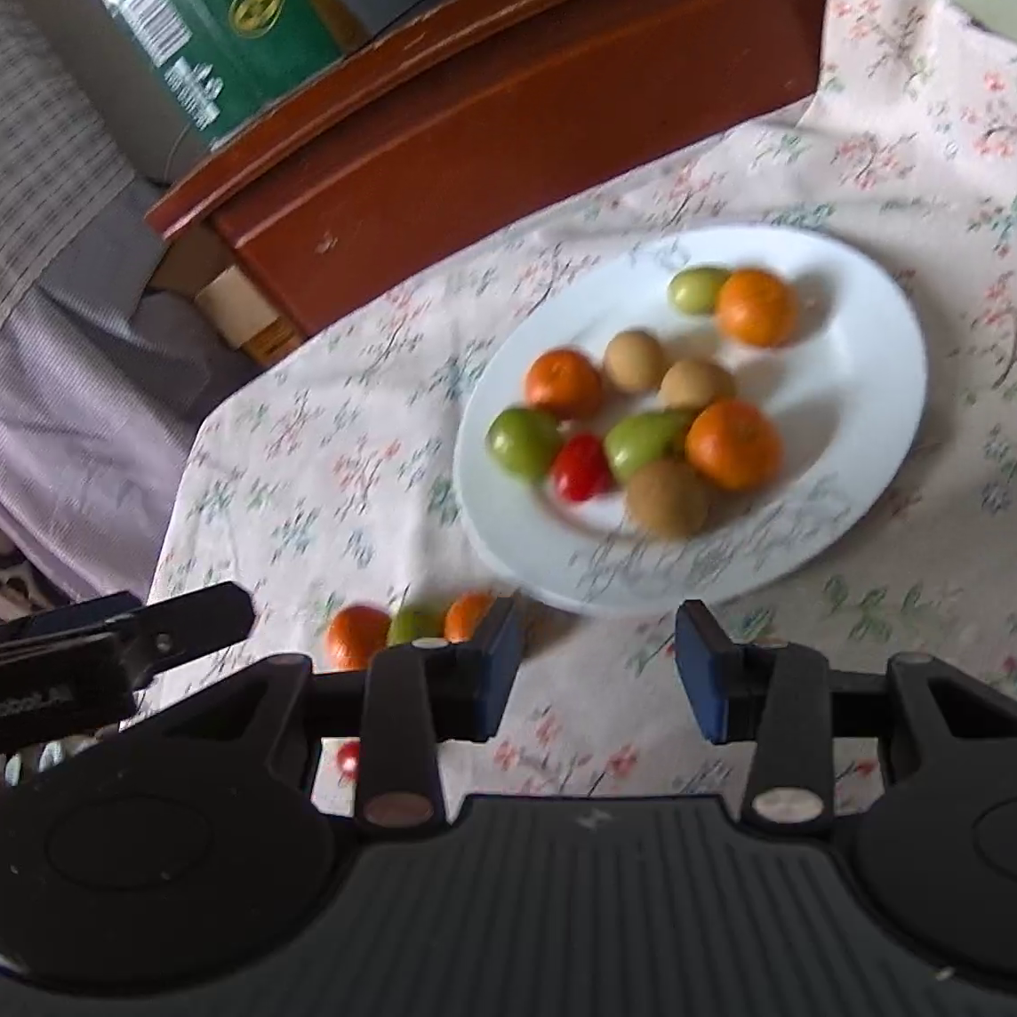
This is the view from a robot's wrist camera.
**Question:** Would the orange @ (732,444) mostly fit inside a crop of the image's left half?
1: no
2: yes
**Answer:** 1

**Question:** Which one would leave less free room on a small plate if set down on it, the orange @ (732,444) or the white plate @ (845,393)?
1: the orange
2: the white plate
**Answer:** 2

